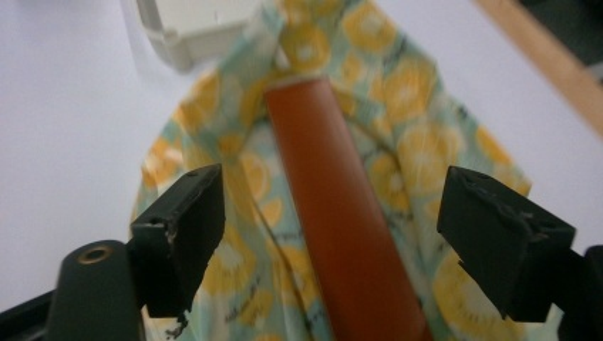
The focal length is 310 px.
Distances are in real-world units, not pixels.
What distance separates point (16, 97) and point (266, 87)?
224 mm

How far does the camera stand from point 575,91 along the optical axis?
0.34 metres

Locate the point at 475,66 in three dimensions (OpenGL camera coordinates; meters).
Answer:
(0.183, 0.109, -0.322)

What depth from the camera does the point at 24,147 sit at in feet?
0.81

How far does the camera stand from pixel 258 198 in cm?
23.9

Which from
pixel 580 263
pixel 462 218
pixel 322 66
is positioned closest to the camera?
pixel 580 263

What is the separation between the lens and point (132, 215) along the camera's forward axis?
0.23 m

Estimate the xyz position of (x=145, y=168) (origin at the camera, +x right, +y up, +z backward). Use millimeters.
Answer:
(-118, 1, -234)

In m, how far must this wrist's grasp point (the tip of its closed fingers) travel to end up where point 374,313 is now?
0.09

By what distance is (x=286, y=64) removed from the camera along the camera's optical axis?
220 mm

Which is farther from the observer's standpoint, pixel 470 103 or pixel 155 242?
pixel 470 103

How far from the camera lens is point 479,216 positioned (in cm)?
7.8

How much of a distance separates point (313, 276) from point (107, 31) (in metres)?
0.30

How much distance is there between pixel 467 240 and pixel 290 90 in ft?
0.53

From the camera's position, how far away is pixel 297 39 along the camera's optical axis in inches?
10.13

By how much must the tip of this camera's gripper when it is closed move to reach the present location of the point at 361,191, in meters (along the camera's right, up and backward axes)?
(0.028, -0.006, -0.076)

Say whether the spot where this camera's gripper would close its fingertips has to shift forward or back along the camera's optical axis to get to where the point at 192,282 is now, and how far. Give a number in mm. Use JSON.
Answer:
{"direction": "back", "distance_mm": 38}

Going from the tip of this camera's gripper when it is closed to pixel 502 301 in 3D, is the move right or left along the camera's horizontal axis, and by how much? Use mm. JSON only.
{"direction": "right", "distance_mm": 37}

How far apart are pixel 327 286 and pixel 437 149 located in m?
0.11

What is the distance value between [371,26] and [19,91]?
0.30m

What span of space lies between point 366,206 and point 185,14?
0.903 feet

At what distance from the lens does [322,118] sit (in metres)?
0.21

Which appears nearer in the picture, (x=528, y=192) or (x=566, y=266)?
(x=566, y=266)

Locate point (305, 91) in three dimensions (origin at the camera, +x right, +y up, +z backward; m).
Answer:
(0.003, 0.055, -0.218)

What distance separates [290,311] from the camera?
0.659 feet

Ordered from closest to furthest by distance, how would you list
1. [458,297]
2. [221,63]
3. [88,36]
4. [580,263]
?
1. [580,263]
2. [458,297]
3. [221,63]
4. [88,36]

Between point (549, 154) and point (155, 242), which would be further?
point (549, 154)
